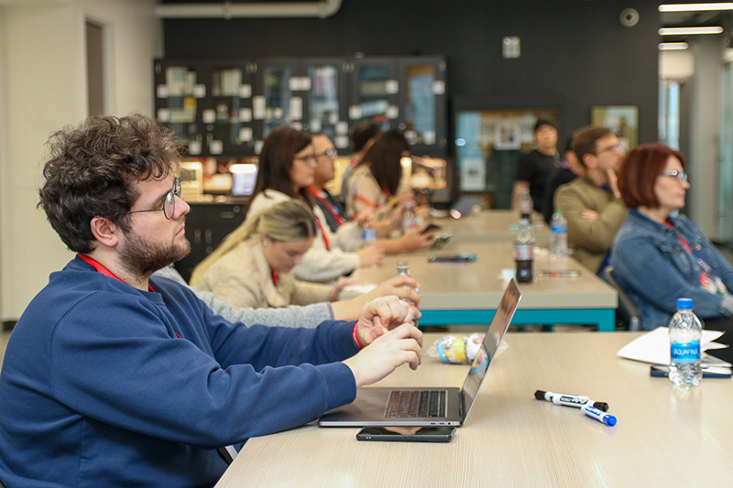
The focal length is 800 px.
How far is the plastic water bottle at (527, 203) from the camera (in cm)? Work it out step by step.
Edges: (526, 188), (526, 222)
Real size parallel to the image plane ≈ 28.3 cm
Size in pixels = 222 - 188 = 34 px
Depth = focal length · real size / size in pixels = 800 · 28.3 / 34 = 665.9 cm
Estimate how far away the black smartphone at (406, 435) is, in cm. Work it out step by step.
Edges: (356, 434), (454, 434)
Real size parallel to the image plane ≈ 18.5 cm
Size in pixels = 454 - 356 = 98 px
Depth = focal length · real size / size in pixels = 800 · 18.5 / 98 = 151.0 cm
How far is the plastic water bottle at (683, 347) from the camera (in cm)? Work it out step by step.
Edges: (685, 297), (685, 386)
Real size parallel to the image plane ≈ 21.2 cm
Size in pixels = 386 - 297 = 89 px
Depth = focal length · real size / size in pixels = 800 · 21.2 / 89 = 190.6 cm
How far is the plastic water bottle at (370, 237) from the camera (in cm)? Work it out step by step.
Edges: (368, 222), (372, 265)
Real size parallel to the image plane ≈ 24.9 cm
Size in pixels = √((372 - 368)² + (265 - 222)²) = 43 px
Depth = focal length · real size / size in pixels = 800 · 24.9 / 43 = 463.3 cm
